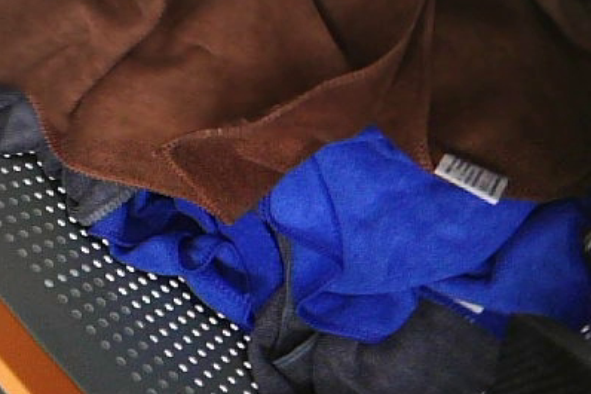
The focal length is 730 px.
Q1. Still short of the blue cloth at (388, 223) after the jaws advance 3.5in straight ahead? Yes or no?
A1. yes

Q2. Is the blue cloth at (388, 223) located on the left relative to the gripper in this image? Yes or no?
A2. no

